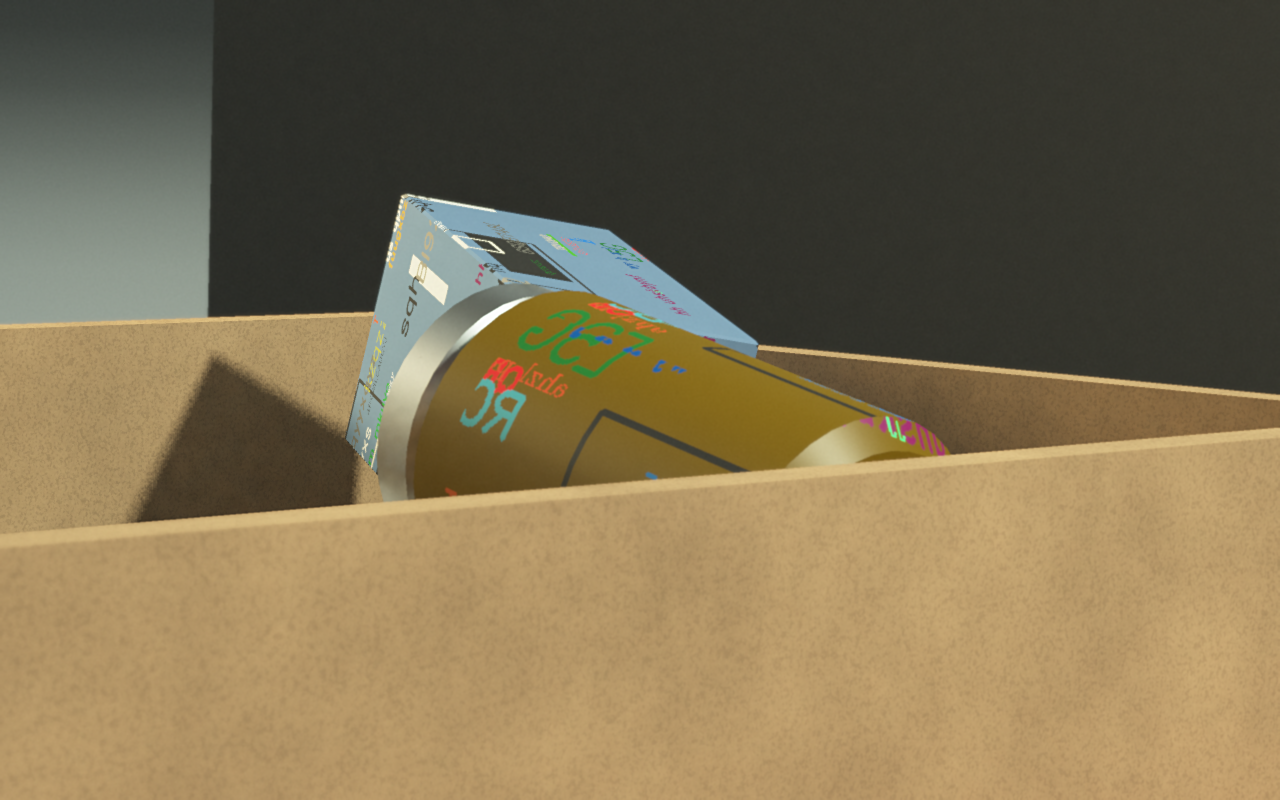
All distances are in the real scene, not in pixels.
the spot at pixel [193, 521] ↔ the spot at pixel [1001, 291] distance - 452.9 cm
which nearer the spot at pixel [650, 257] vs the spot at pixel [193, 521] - the spot at pixel [193, 521]
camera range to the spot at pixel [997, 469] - 77.4 cm
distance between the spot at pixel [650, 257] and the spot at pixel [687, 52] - 31.4 cm
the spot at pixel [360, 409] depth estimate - 107.4 cm
